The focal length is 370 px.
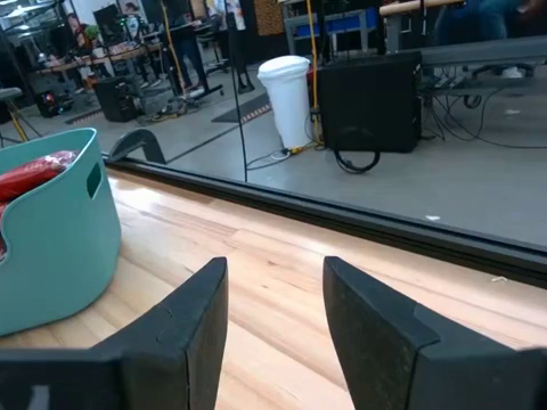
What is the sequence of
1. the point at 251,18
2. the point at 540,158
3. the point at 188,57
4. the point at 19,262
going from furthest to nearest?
the point at 251,18, the point at 188,57, the point at 540,158, the point at 19,262

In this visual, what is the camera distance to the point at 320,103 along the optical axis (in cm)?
227.7

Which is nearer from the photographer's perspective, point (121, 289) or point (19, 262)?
point (19, 262)

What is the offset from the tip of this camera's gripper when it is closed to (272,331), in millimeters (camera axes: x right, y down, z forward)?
(-3, 69, 145)

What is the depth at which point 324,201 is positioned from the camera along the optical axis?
1.214 feet

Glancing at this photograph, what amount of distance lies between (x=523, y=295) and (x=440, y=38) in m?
2.403

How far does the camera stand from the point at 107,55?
3.918m

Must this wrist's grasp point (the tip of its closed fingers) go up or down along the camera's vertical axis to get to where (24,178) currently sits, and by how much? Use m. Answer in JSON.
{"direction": "up", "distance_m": 0.042}

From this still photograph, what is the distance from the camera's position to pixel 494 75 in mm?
2371

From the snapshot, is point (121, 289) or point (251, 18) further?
point (251, 18)

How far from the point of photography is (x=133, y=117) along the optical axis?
4610 mm

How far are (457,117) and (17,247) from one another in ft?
9.387

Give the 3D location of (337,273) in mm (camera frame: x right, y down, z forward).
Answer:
(16, 17, 93)

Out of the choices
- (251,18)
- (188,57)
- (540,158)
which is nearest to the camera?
(540,158)

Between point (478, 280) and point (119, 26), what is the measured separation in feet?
15.078

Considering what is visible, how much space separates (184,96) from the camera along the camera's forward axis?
458.6 centimetres

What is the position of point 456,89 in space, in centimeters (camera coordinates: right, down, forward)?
(112.6, -71.6, 235.6)

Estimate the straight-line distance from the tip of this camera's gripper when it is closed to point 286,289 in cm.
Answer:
18.7

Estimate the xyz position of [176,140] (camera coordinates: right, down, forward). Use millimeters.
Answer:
(-945, -622, 3501)

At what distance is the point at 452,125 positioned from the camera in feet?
8.311

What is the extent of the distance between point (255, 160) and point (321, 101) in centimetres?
65.0

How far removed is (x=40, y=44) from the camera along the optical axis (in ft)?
13.897

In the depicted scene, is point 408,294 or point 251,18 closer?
point 408,294

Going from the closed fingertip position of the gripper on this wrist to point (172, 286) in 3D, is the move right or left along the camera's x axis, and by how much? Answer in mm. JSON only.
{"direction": "left", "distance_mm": 91}

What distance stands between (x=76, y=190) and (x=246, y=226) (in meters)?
0.169

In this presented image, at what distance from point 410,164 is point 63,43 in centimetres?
433.3

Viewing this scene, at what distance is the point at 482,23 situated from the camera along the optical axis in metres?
2.140
